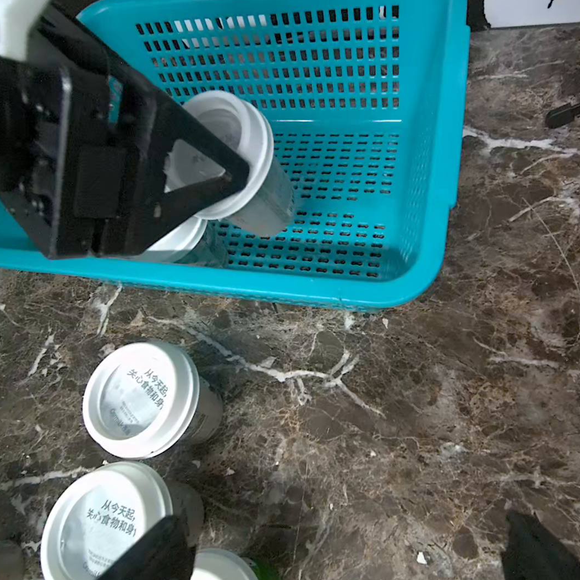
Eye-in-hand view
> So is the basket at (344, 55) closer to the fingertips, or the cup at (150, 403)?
The cup
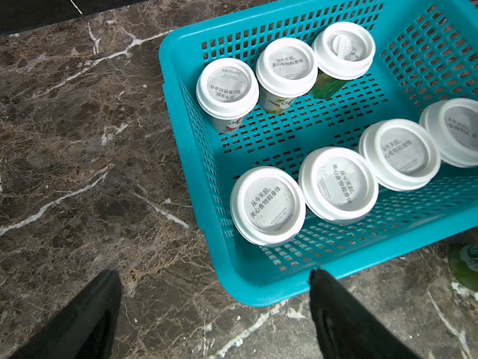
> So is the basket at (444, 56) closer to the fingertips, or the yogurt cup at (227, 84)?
The yogurt cup
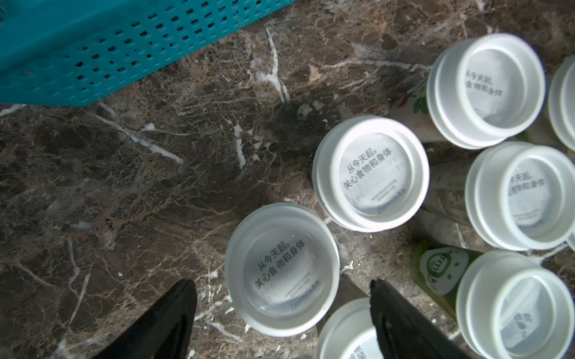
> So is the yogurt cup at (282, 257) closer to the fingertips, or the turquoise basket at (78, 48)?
The yogurt cup
